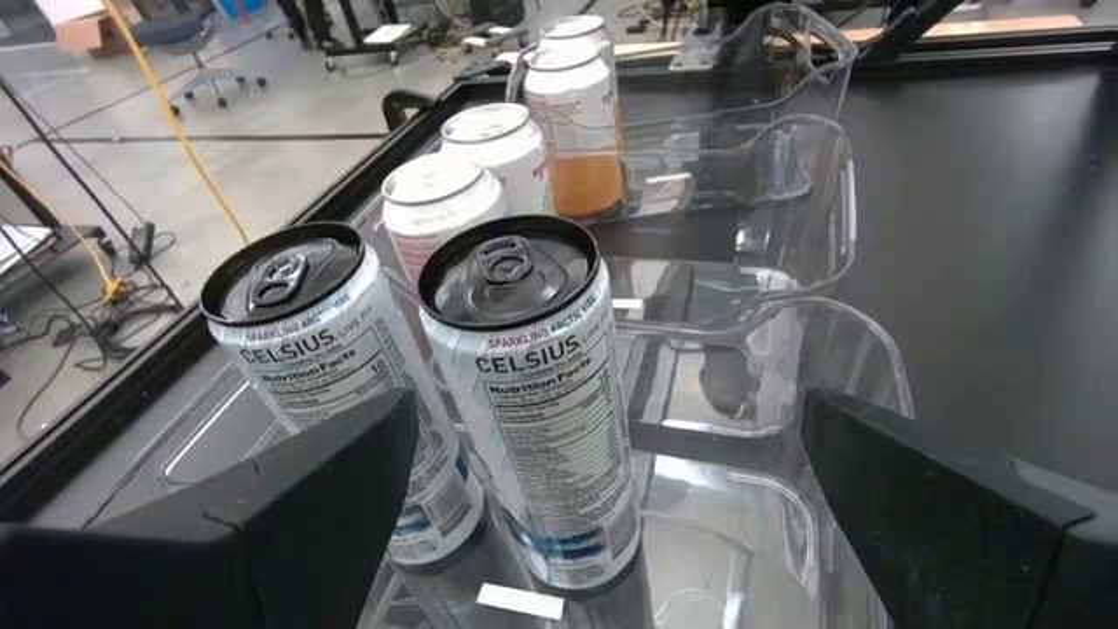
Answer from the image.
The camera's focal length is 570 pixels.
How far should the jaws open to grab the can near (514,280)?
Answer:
~5.0 centimeters.
